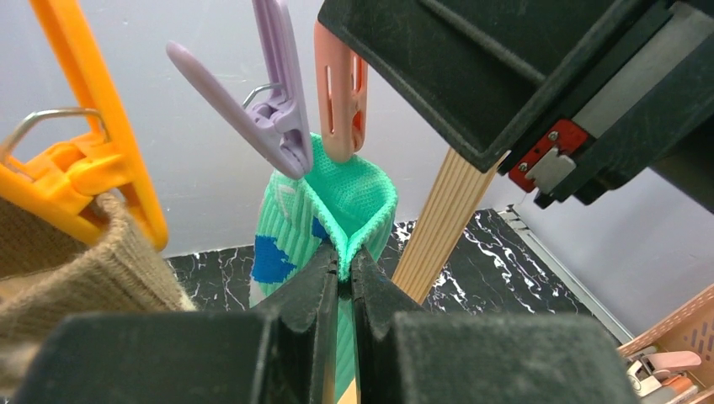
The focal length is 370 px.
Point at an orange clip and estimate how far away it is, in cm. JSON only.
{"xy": [340, 66], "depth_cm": 13.1}
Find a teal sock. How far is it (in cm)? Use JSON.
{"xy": [311, 218], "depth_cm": 14.4}
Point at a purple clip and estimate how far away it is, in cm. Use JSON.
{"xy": [271, 124], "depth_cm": 11.5}
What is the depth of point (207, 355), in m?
0.031
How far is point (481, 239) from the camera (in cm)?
73.1
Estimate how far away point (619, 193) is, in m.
0.638
